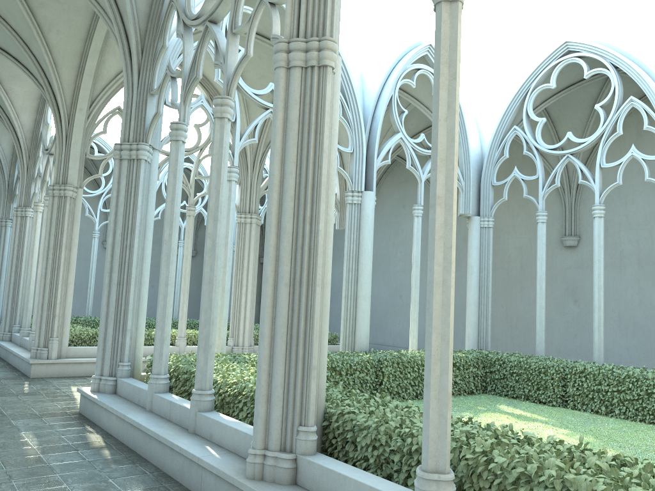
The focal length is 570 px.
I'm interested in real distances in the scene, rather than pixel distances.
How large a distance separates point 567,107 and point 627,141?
1855 mm

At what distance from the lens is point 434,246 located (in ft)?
11.8

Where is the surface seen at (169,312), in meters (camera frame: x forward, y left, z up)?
(7.23, 2.02, -0.86)

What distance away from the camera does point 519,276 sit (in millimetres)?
17622

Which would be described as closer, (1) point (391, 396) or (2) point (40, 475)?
(2) point (40, 475)

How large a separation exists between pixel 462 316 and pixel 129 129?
44.7 ft

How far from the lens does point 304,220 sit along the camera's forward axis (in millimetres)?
4772

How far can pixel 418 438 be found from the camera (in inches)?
159

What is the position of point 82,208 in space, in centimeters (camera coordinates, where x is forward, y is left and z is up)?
(2468, 1064, 163)

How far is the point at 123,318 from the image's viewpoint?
27.3ft

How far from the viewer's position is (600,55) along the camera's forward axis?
1181 centimetres

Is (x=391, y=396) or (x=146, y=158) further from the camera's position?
(x=391, y=396)

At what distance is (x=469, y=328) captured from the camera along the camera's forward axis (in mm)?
13398

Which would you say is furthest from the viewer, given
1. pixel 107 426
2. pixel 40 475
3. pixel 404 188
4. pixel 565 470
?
pixel 404 188

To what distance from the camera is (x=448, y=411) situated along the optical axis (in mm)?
3474

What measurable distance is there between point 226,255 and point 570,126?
433 inches

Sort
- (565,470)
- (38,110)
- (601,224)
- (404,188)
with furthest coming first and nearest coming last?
(404,188)
(38,110)
(601,224)
(565,470)

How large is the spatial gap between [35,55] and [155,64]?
206 inches

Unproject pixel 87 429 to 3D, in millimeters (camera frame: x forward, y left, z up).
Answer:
(7454, 3148, -2417)

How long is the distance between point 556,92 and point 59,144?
11.7 metres

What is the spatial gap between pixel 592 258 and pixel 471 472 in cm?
1383

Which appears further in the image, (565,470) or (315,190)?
(315,190)

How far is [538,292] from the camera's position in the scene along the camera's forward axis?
12362mm
